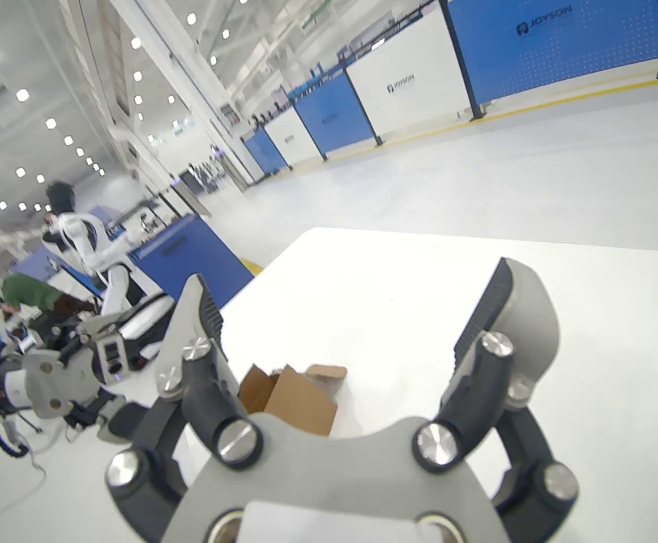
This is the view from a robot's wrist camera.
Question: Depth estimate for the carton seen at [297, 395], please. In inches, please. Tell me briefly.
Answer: In camera coordinates, the carton seen at [297, 395] has a depth of 13.9 in.

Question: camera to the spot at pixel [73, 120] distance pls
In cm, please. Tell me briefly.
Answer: The estimated depth of the spot at pixel [73, 120] from the camera is 501.8 cm.

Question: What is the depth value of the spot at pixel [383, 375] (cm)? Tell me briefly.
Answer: The spot at pixel [383, 375] sits 39.5 cm from the camera.

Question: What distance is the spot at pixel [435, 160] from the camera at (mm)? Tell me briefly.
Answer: Looking through the camera, the spot at pixel [435, 160] is about 2549 mm away.

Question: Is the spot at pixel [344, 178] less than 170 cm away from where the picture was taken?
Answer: no

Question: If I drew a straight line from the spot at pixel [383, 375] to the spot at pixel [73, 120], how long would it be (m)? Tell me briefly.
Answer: Straight-line distance, the spot at pixel [383, 375] to the spot at pixel [73, 120]: 7.679 m.

